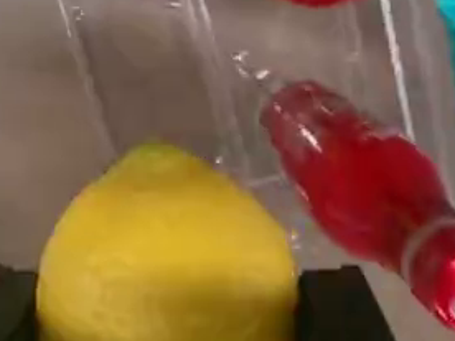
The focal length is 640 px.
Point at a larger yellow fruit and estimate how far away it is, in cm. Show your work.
Position in the image: (167, 287)
Opposite edges: (40, 319), (293, 303)
Span in pixels = sqrt((293 - 40)^2 + (319 - 303)^2) = 254 px
True span ≈ 5.0 cm
Depth = focal length * true span / span in pixels = 640 * 5.0 / 254 = 12.6 cm
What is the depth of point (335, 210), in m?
0.24
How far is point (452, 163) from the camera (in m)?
0.29
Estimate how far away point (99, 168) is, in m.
0.42
